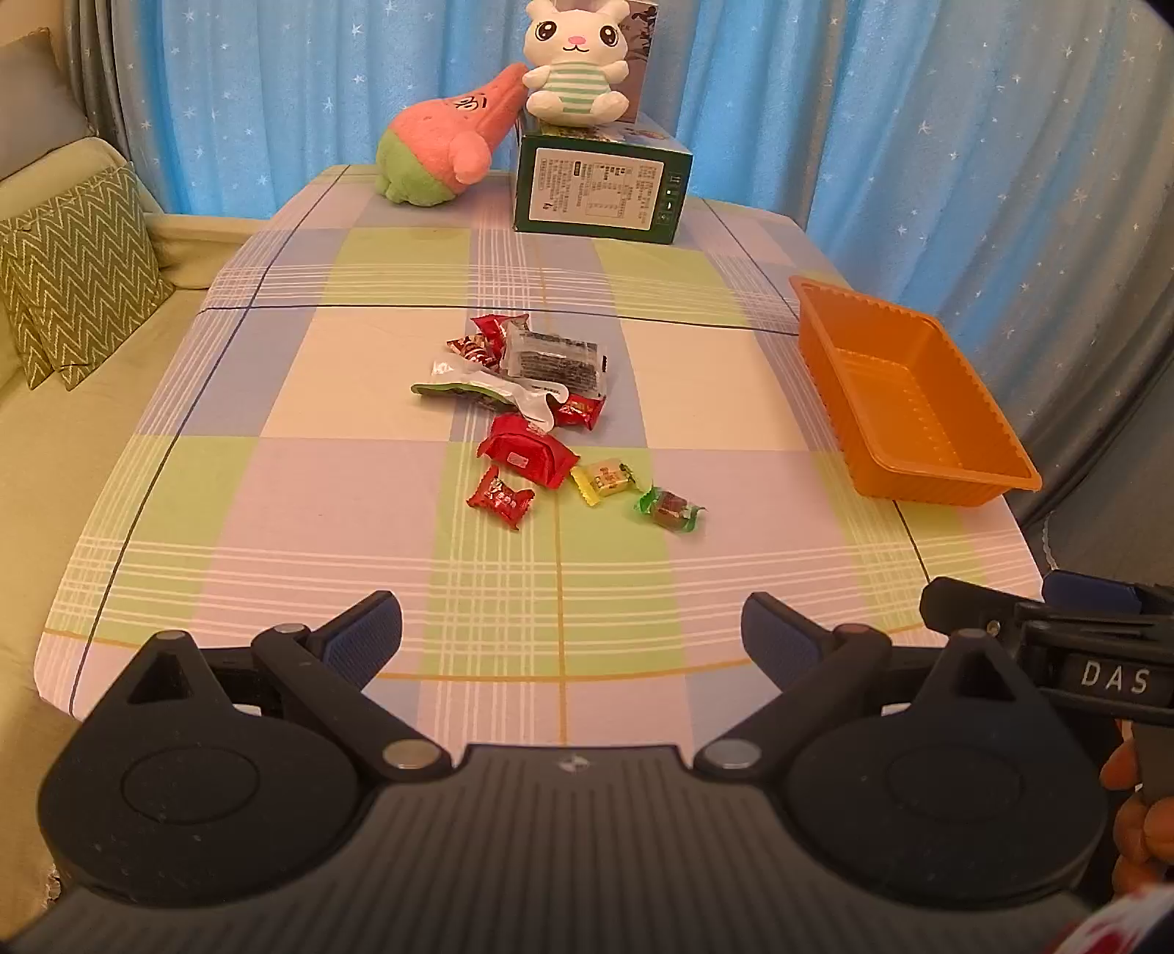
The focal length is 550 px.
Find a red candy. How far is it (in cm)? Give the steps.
Location: (495, 498)
Opposite edges: (479, 483), (528, 510)
Apparent size = √((528 - 479)² + (510 - 483)²) = 56 px
Real size ≈ 3.8 cm
Depth = focal length × real size / apparent size = 550 × 3.8 / 56 = 37.3 cm
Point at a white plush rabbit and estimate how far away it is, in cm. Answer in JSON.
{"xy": [577, 51], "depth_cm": 50.5}
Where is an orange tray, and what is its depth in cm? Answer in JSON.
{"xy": [923, 432], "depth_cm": 49.1}
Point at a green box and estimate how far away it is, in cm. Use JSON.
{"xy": [617, 180], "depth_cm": 59.5}
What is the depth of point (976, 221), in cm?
78.5
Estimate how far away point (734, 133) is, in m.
0.847
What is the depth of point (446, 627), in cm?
29.9
